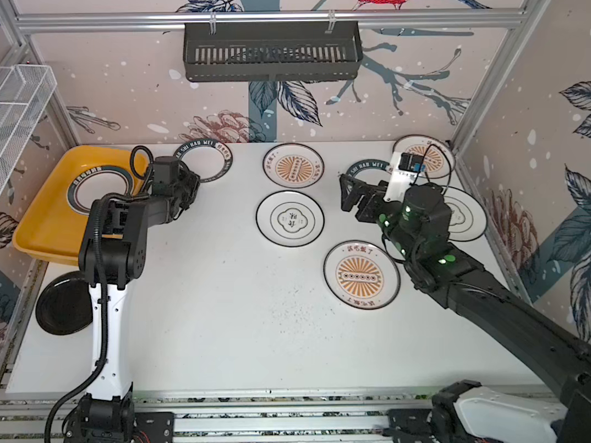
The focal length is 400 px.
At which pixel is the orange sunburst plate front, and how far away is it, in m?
(361, 274), 0.951 m
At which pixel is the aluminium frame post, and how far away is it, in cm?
(38, 56), 101.2 cm
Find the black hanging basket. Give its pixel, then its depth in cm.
(244, 55), 107.4 cm
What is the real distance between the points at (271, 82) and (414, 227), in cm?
63.3
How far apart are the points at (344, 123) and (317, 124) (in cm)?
8.1
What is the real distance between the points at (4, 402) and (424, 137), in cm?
126.8
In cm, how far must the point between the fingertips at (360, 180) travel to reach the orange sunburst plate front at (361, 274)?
26.9
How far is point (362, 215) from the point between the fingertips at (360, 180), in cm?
11.1
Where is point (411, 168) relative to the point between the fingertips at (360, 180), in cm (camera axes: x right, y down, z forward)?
5.1, -1.9, -12.6
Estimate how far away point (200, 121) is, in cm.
120.9
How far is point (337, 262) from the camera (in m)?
0.97
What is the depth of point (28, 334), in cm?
87.2
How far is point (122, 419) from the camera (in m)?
0.66
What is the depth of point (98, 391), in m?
0.65
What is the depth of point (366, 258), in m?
0.98
